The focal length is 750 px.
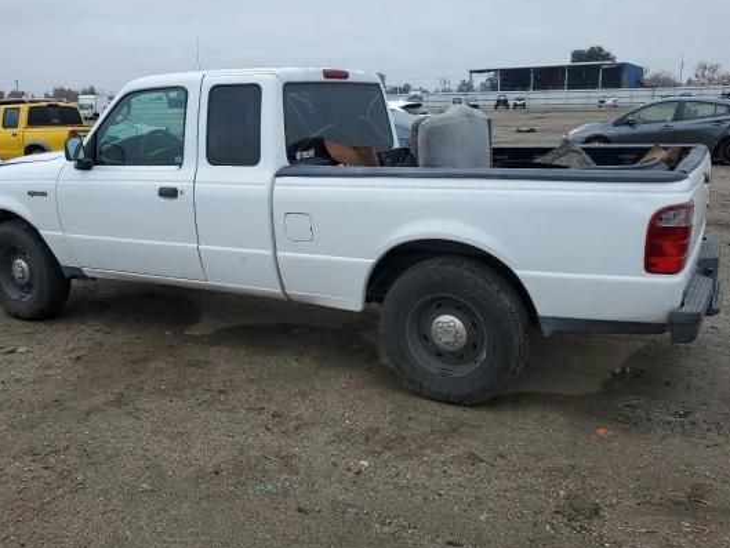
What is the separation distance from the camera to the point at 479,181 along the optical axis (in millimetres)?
3936

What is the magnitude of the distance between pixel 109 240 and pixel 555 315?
3.15 m

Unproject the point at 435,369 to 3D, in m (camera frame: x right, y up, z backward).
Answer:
(0.40, -0.55, -4.31)

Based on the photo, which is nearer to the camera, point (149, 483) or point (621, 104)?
point (149, 483)

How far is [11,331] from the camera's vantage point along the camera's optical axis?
571 centimetres

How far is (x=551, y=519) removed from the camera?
10.6 ft

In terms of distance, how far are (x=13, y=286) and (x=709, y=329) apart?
214 inches

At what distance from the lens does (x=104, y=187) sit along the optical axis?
5195mm

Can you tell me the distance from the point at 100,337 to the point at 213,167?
1.75 meters

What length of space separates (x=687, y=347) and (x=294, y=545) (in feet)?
11.0

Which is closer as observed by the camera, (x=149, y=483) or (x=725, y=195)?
(x=149, y=483)

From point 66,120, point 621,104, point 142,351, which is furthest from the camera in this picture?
point 621,104

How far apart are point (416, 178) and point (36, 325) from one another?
11.5 feet

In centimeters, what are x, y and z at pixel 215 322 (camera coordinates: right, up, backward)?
(-118, -38, -588)

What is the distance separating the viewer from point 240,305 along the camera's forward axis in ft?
20.6

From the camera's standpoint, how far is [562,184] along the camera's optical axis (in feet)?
12.2

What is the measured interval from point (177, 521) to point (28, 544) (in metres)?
0.60

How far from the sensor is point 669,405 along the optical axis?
4.33 meters

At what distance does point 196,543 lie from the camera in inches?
121

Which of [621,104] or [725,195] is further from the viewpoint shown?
[621,104]

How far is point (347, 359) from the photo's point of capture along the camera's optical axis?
5.08 metres

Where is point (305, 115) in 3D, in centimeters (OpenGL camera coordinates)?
(-39, 105, -487)

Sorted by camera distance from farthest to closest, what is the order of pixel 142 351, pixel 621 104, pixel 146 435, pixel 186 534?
pixel 621 104
pixel 142 351
pixel 146 435
pixel 186 534
